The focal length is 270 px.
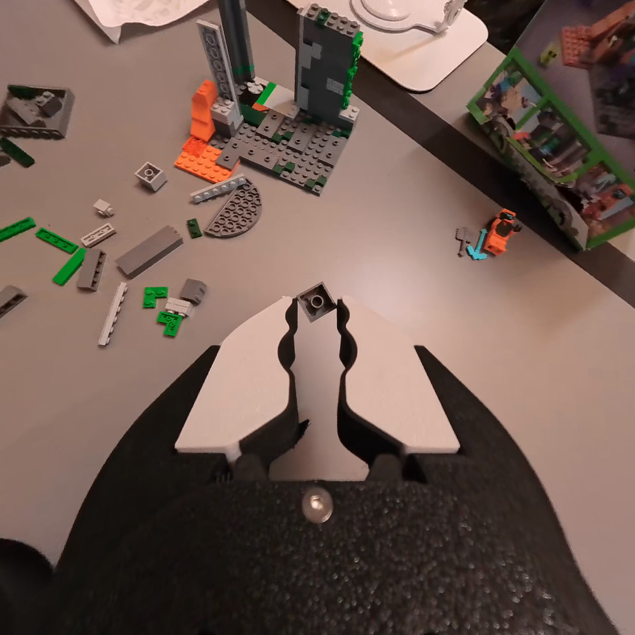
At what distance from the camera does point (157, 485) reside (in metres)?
0.056

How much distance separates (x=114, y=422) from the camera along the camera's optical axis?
183 millimetres

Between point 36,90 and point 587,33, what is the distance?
454 millimetres

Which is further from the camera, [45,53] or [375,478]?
[45,53]

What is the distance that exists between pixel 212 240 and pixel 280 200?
71mm

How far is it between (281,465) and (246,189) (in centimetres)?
22.7

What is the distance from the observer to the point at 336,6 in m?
0.310

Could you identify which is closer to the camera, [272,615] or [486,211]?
[272,615]

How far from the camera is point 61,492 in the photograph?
6.70 inches

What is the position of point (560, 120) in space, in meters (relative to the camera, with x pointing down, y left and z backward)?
(-0.171, -0.210, -0.231)

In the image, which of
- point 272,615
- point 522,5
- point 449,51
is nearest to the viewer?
point 272,615

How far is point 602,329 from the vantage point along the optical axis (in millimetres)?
242

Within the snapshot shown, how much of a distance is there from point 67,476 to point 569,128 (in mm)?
464

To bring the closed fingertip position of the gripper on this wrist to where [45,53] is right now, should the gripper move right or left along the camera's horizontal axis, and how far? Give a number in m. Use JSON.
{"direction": "left", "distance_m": 0.262}

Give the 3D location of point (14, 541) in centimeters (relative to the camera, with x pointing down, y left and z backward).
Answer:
(13.5, 18.3, -16.1)

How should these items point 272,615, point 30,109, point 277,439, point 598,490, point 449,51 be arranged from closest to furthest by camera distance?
point 272,615, point 277,439, point 598,490, point 30,109, point 449,51

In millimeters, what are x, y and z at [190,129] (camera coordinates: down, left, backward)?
(-177, 120, -251)

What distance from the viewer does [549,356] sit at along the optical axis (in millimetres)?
229

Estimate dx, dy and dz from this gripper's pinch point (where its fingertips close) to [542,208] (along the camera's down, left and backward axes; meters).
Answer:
(-0.102, -0.228, -0.126)

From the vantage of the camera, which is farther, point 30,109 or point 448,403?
point 30,109

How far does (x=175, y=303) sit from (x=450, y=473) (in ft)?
0.665

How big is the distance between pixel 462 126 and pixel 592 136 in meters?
0.114

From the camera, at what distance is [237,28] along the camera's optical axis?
23.0 cm

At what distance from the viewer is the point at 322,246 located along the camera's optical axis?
234mm

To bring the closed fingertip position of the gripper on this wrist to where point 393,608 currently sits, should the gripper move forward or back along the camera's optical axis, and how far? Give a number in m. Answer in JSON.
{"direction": "back", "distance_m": 0.106}

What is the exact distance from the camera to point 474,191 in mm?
267

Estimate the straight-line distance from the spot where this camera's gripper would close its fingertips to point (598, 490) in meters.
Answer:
0.265
